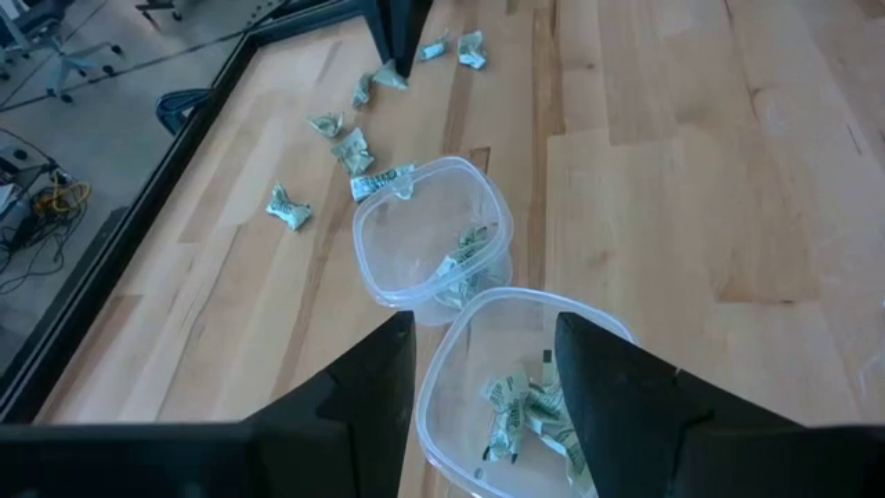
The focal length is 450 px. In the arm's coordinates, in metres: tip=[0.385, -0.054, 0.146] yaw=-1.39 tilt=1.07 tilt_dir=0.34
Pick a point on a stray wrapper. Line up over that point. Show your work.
Stray wrapper: at (293, 212)
Where the gripper would land: (550, 470)
Gap right in the image ≈ -0.179 m
Gap up in the image ≈ 0.211 m
Image right, in the arm's axes = (cos(yaw), sin(yaw)) = (cos(-1.39), sin(-1.39)) = (0.180, -0.984)
Image up, in the arm's axes = (-sin(yaw), cos(yaw)) = (0.984, 0.180)
Move = gap right × image right + gap up × image up = -0.179 × (0.180, -0.984) + 0.211 × (0.984, 0.180) = (0.175, 0.214) m
Target = tip + move = (0.385, -0.054) + (0.175, 0.214) = (0.560, 0.160) m
Distance to move = √(0.175² + 0.214²) = 0.276 m
Lined up before the move (within 0.02 m)? 0.276 ≥ 0.02, so no
